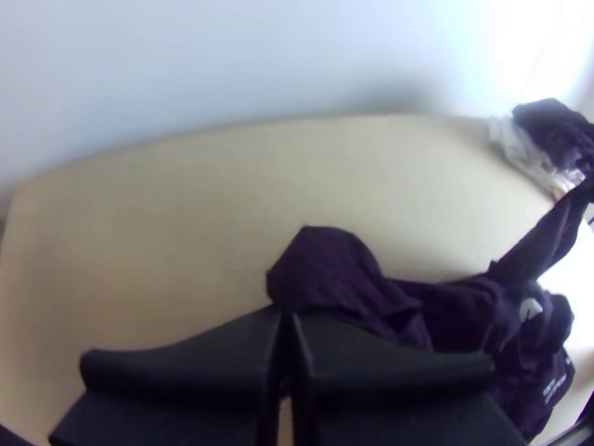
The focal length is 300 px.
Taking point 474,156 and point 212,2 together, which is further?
point 474,156

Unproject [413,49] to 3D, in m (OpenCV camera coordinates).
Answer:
(0.279, -0.412, 0.583)

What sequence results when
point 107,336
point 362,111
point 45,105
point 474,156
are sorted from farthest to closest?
point 362,111 → point 474,156 → point 45,105 → point 107,336

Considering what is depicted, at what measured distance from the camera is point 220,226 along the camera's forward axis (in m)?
0.354

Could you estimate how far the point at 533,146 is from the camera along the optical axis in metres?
0.505

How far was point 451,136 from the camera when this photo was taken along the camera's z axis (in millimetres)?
571

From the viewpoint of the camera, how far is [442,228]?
0.406 m

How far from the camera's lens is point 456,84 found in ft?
2.347

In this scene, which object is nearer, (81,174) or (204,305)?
(204,305)

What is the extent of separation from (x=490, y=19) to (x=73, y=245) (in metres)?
1.041

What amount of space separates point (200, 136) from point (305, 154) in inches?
6.74

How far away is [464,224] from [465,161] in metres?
0.182

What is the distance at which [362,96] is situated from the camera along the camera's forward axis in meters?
0.654

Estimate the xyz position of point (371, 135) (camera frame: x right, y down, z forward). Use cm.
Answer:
(13.6, -15.9, 51.4)

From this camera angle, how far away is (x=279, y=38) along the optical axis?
1.549ft

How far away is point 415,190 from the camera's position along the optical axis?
44.4 centimetres

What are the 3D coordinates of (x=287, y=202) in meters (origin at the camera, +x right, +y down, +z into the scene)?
(-0.013, -0.027, 0.391)

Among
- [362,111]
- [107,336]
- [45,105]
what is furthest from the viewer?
[362,111]

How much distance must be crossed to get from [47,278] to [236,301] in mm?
249

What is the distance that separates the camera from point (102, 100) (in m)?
0.416

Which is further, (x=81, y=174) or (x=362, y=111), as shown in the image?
(x=362, y=111)

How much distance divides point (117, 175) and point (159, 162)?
0.221 ft

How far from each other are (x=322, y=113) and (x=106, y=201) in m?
0.495
